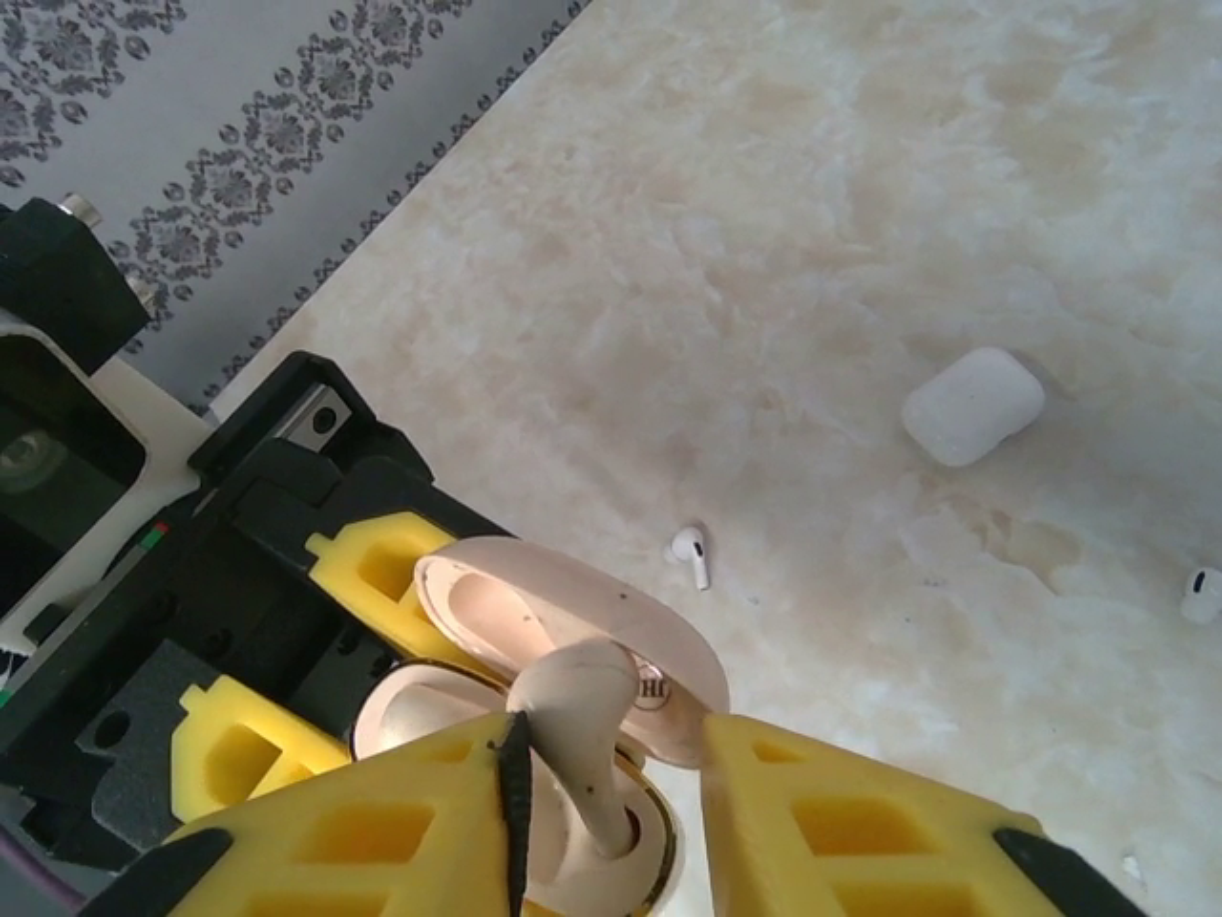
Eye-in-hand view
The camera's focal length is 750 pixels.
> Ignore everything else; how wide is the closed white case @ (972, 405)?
2.4 inches.
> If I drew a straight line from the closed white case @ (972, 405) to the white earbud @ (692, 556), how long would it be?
6.0 inches.
